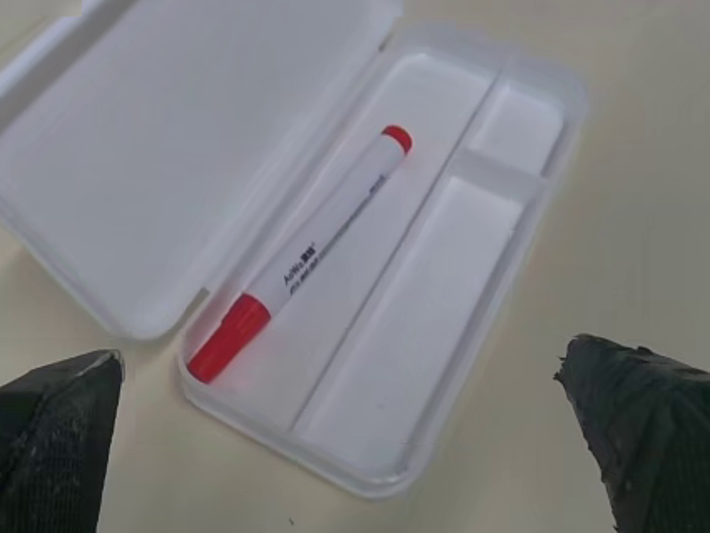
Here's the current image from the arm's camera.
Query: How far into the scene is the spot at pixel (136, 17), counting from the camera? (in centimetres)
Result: 19.4 cm
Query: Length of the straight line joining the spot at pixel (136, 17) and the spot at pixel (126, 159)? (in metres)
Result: 0.041 m
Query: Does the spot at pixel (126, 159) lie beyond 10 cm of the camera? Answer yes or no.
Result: yes
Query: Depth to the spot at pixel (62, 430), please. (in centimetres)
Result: 7.3 cm
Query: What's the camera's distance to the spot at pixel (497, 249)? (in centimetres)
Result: 25.5 cm
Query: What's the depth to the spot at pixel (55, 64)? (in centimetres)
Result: 17.2 cm
